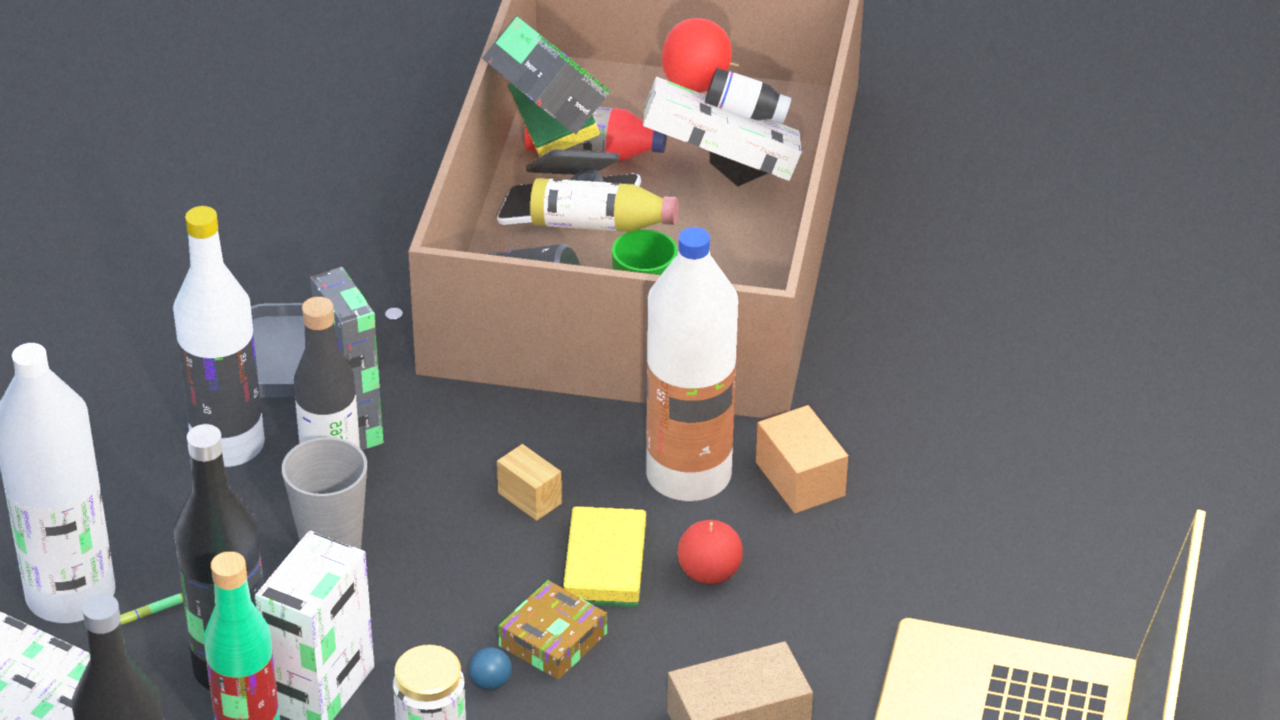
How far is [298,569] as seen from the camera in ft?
8.97

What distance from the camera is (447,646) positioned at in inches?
113.27

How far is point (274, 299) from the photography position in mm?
3261

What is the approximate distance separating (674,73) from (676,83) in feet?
0.05

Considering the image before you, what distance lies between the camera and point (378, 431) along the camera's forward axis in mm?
3076

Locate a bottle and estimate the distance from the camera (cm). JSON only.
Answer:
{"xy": [598, 206], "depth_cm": 317.6}

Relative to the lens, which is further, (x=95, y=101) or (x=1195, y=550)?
(x=95, y=101)

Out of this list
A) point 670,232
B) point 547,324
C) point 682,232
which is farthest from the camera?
point 670,232

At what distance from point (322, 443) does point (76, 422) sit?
0.27 metres

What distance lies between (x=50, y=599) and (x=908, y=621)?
831 millimetres

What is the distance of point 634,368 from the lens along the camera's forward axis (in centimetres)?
310.9

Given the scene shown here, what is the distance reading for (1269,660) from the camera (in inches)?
113.00

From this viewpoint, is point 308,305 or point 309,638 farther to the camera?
point 308,305

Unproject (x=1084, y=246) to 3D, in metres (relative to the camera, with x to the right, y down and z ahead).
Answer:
(0.499, -0.127, 3.338)

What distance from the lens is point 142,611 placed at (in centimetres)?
289.7

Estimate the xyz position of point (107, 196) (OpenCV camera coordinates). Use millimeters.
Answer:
(-608, -187, 3394)

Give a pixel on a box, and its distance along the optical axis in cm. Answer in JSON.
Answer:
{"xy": [722, 129], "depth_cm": 328.9}

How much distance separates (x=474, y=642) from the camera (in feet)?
9.45

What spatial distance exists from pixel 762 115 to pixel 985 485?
20.84 inches
